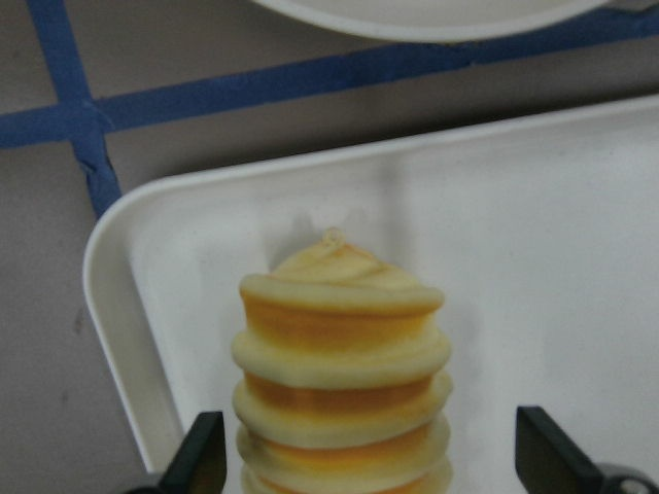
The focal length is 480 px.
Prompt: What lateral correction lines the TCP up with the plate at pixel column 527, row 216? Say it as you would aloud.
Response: five centimetres right

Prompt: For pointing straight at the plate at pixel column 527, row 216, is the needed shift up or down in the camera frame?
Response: up

